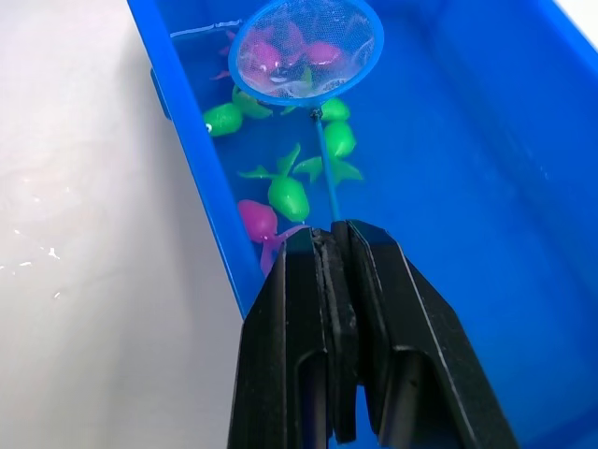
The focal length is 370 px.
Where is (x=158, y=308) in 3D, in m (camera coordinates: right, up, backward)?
(-0.064, -0.039, -0.167)

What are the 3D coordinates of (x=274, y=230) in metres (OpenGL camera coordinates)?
(-0.012, -0.004, -0.176)

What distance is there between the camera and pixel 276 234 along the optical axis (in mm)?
177

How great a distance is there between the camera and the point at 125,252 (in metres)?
0.177

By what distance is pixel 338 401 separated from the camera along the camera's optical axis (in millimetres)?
63

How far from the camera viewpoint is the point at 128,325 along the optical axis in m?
0.163

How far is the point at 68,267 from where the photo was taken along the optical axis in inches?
6.74

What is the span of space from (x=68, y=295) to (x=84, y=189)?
5.4cm

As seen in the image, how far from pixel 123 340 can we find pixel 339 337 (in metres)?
0.134

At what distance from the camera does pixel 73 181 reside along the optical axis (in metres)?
0.188

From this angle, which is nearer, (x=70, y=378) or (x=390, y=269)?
(x=390, y=269)

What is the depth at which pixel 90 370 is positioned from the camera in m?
0.154

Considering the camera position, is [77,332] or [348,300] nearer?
[348,300]

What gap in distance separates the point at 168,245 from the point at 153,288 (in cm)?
2.2

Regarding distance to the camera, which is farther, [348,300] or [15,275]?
[15,275]

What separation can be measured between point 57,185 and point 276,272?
0.551 ft

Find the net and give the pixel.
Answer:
(306,50)

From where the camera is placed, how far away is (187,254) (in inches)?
7.02
